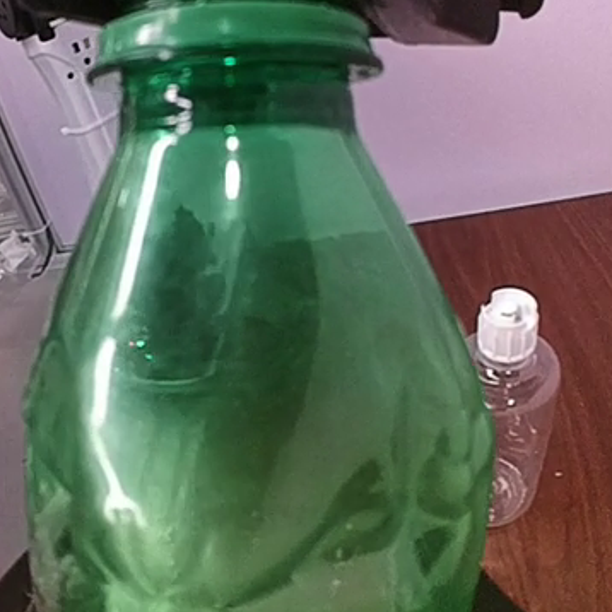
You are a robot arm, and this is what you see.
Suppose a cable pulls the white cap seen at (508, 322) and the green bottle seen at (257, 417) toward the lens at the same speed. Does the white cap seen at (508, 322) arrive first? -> No.
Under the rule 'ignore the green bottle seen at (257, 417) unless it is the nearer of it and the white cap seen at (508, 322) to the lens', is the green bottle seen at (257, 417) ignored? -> No.
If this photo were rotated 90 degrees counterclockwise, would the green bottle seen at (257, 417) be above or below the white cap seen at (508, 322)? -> Below.
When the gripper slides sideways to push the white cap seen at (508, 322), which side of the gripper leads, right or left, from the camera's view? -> Right.
